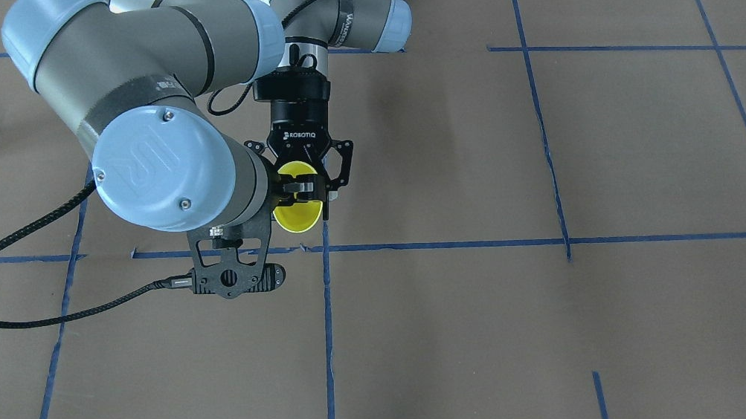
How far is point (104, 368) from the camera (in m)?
0.748
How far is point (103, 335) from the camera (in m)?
0.763
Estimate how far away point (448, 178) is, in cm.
89.6
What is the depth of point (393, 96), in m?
0.961
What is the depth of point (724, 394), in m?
0.764
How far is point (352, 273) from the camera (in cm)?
81.7
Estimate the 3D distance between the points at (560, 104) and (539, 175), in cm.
16.2
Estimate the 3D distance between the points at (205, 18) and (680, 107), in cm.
92.7
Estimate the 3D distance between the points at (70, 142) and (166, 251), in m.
0.275
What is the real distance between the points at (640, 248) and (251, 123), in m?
0.701
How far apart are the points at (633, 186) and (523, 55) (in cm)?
32.2
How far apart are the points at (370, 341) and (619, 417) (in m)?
0.378
